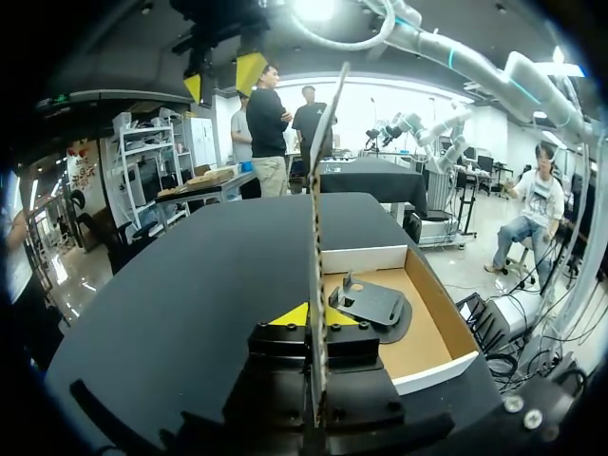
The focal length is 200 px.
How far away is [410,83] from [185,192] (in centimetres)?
509.2

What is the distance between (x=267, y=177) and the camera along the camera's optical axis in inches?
61.57

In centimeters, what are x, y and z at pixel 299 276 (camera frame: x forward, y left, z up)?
(30.6, 2.0, -6.5)

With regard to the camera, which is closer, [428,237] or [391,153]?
[428,237]

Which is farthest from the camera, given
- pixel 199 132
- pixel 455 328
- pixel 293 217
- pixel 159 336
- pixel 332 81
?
pixel 332 81

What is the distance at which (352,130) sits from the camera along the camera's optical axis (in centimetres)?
402.4

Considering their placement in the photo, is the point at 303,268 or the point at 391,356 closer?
the point at 391,356

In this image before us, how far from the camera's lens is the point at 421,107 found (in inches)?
142.14

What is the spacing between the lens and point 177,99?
2.64 m

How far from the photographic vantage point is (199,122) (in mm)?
3048

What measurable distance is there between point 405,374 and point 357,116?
4.74 m

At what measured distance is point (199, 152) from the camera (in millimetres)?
3254

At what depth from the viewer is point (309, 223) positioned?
1.629 ft

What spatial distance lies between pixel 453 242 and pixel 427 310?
177.2cm

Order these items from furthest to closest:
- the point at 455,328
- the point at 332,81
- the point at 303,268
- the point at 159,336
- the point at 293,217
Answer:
the point at 332,81 → the point at 293,217 → the point at 303,268 → the point at 159,336 → the point at 455,328

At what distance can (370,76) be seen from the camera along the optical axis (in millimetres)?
3315

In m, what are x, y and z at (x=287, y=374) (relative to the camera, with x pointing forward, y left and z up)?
(0.063, 0.010, -0.054)

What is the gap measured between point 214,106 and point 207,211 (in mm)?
4341

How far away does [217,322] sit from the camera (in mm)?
224

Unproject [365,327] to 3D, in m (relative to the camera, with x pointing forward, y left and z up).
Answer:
(0.082, -0.024, -0.042)

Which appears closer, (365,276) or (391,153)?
(365,276)

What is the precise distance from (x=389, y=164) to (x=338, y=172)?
540 mm

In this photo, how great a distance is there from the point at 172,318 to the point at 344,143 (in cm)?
462.6
